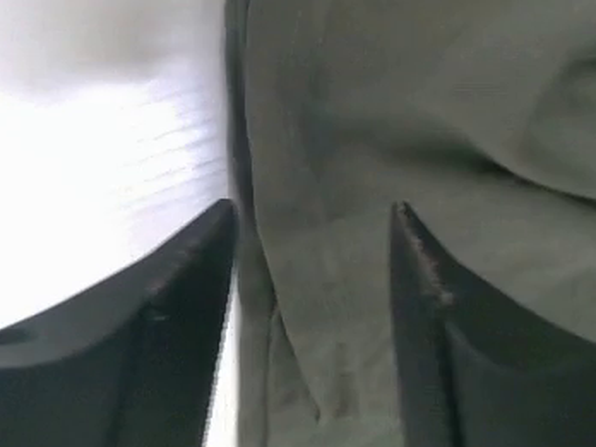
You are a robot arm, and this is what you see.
- What distance lies between the shorts at <524, 28> and the tips of the gripper? Answer in a sentence.
- The shorts at <524, 28> is located 3.6 inches from the end effector's fingertips.
